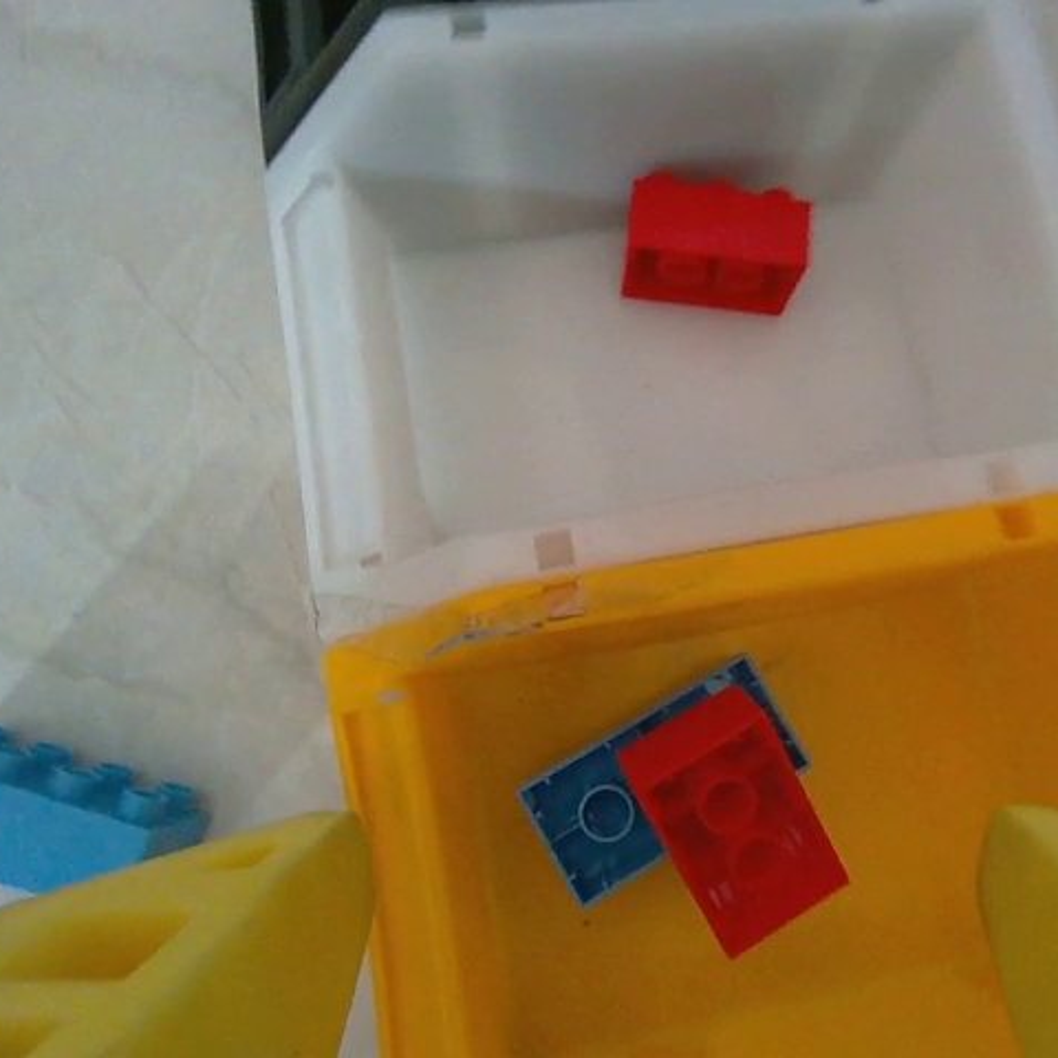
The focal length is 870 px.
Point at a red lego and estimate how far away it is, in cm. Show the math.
Location: (724, 799)
Edges: (679, 717), (794, 917)
Span in pixels = sqrt((794 - 679)^2 + (917 - 717)^2) = 231 px
Physical span: about 5.0 cm
Depth = focal length * physical span / span in pixels = 870 * 5.0 / 231 = 18.8 cm
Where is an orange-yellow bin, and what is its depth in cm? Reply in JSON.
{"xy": [968, 662], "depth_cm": 23.8}
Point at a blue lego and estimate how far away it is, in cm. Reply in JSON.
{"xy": [51, 825], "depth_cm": 18.5}
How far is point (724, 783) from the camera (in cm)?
18.4
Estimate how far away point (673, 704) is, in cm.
20.7
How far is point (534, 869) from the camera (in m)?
0.22
